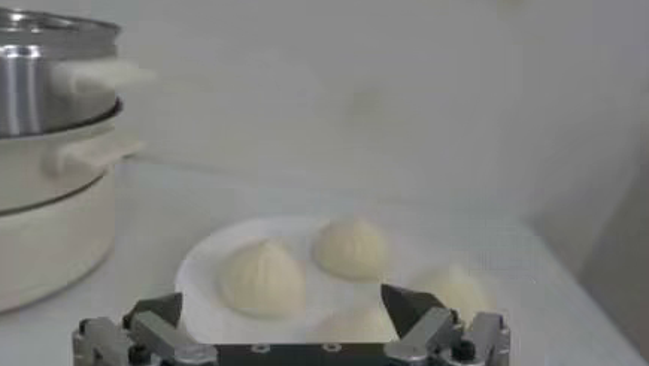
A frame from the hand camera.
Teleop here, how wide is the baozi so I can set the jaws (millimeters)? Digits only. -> 79
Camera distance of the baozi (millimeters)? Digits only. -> 442
